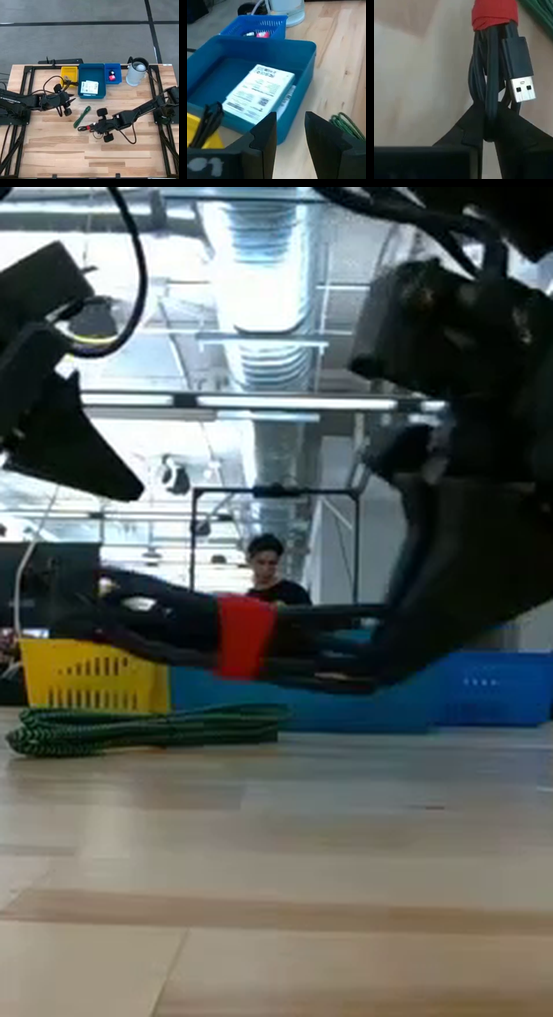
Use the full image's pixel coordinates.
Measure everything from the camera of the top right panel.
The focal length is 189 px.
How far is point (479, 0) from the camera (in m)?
0.100
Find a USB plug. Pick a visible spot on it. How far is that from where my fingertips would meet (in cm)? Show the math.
Where the fingertips would meet: pixel (487, 108), depth: about 10.9 cm
USB plug: pixel (520, 79), depth: about 9.7 cm
Ahead = object depth - fingertip depth = 9.7 - 10.9 = -1.2 cm
Right of the fingertips: about 1.6 cm
Down from the fingertips: about -1.7 cm
Distance = sqrt(ahead^2 + right^2 + down^2) = sqrt((-1.2)^2 + 1.6^2 + (-1.7)^2) = 2.6 cm
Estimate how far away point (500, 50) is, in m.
0.097
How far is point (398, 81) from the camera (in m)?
0.133
